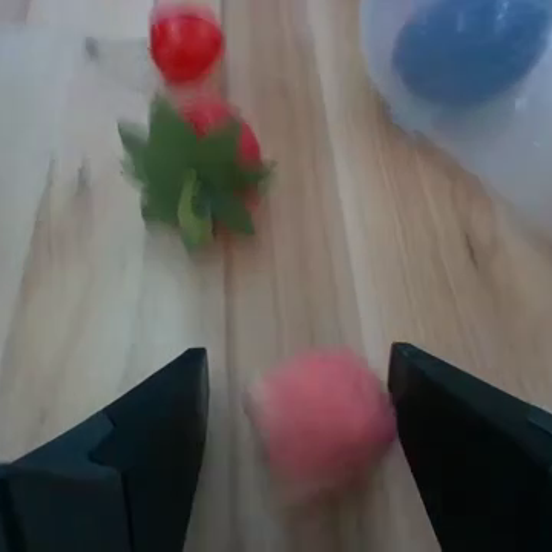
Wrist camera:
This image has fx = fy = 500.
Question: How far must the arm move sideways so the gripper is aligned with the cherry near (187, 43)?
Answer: Left by 30 millimeters.

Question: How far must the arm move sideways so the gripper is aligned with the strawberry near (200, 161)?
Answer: Left by 22 millimeters.

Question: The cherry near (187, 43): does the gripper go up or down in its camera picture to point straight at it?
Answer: Up.

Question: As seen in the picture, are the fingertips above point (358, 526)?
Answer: Yes.

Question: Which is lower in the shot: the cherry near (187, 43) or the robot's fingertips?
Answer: The robot's fingertips.

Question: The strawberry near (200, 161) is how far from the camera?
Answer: 117 millimeters.

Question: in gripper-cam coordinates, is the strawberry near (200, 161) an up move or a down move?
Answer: Up.

